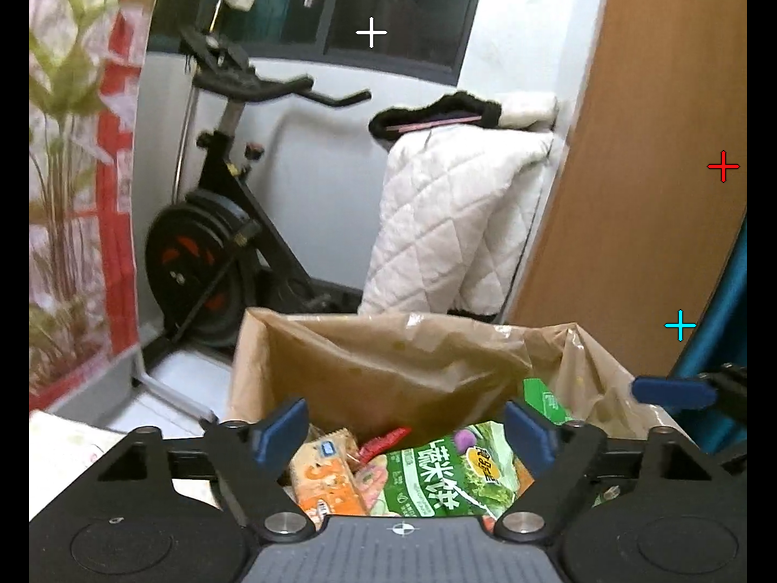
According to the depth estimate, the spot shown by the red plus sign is 39.6 centimetres from the camera.
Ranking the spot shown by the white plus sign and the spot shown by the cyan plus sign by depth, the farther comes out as the spot shown by the white plus sign.
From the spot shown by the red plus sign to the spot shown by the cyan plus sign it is 24.2 centimetres.
